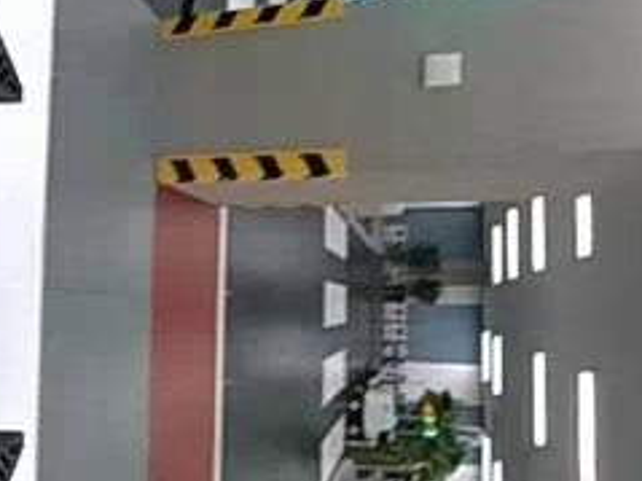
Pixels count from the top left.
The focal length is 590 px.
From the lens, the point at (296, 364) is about 5357 mm away.
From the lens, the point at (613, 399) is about 5343 mm away.
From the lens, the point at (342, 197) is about 2854 mm away.
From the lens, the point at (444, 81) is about 2270 mm away.
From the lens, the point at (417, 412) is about 9837 mm away.
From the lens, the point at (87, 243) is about 1893 mm away.
